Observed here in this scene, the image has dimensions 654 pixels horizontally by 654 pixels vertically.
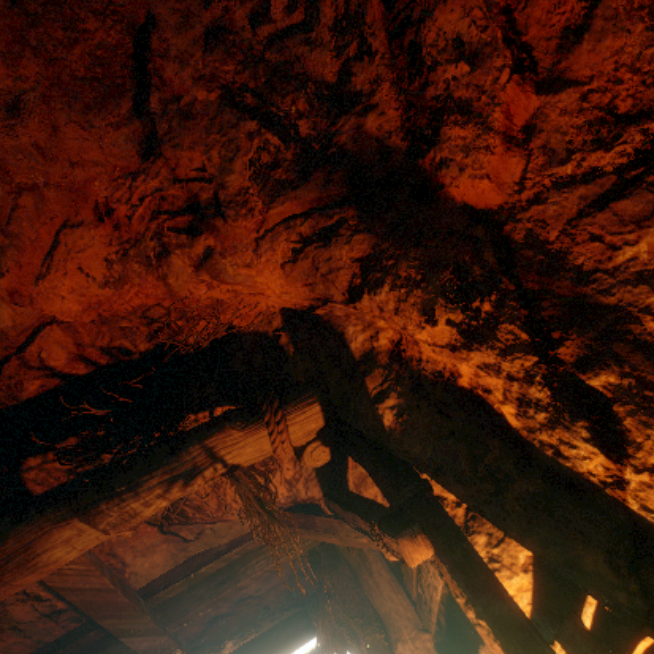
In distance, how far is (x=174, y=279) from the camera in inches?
108

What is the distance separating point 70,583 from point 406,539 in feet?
8.06

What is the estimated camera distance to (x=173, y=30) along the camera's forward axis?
2.28m

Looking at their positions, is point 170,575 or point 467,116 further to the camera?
point 170,575

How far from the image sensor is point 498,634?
242cm

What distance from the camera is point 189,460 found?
2992 mm

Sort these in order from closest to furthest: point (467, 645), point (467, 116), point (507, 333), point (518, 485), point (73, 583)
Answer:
point (467, 116), point (507, 333), point (518, 485), point (73, 583), point (467, 645)

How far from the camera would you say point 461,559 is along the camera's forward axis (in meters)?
2.66

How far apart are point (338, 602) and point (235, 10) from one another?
6413mm

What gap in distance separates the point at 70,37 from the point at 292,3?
938mm

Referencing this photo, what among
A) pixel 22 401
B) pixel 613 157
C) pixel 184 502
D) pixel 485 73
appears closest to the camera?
pixel 613 157

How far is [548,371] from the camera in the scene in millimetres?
1909

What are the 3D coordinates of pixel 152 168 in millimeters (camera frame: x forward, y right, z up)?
(2513, -843, 775)

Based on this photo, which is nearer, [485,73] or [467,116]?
[485,73]

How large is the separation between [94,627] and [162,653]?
2.43ft

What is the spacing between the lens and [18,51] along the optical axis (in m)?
2.10

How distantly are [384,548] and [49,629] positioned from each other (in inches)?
129

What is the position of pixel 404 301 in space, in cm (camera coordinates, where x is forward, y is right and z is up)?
(232, 36, 12)

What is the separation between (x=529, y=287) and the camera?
6.27 feet

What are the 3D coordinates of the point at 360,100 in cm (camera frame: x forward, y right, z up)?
(226, 16, 102)

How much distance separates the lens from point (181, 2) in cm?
225

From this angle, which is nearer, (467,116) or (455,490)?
(467,116)

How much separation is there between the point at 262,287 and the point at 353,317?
592 mm
